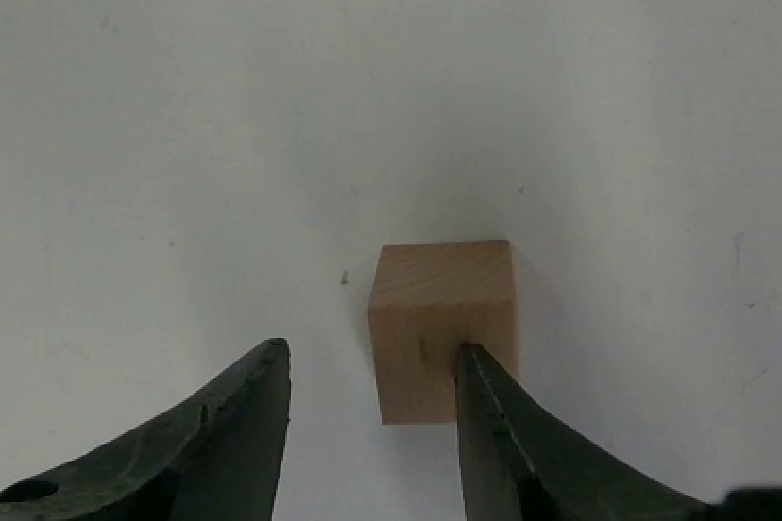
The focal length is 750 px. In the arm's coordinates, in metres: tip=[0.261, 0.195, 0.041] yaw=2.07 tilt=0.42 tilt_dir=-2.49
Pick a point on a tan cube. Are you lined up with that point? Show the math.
Tan cube: at (442, 297)
Where the gripper would land: (372, 346)
Offset right in the image ≈ 0.014 m
Offset up in the image ≈ 0.009 m
Image right, in the arm's axes = (cos(yaw), sin(yaw)) = (cos(2.07), sin(2.07)) = (-0.479, 0.878)
Image up, in the arm's axes = (-sin(yaw), cos(yaw)) = (-0.878, -0.479)
Move = offset right × image right + offset up × image up = 0.014 × (-0.479, 0.878) + 0.009 × (-0.878, -0.479) = (-0.015, 0.008) m
Goal = tip + move = (0.261, 0.195) + (-0.015, 0.008) = (0.246, 0.203) m
Distance to move = √((-0.015)² + 0.008²) = 0.017 m
Lined up (within 0.02 m)? 0.017 < 0.02, so yes
